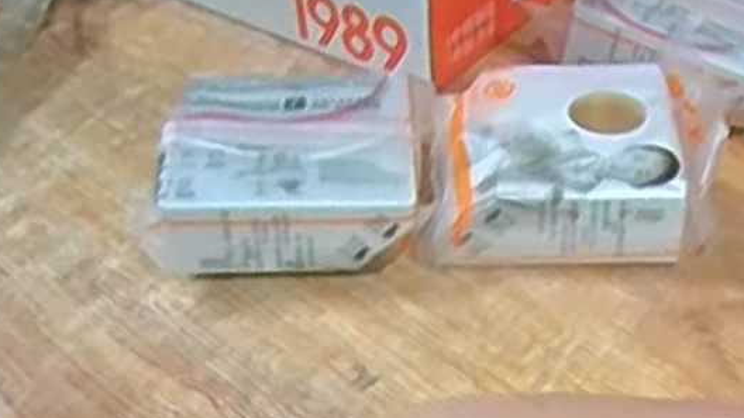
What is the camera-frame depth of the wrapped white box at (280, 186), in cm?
39.8
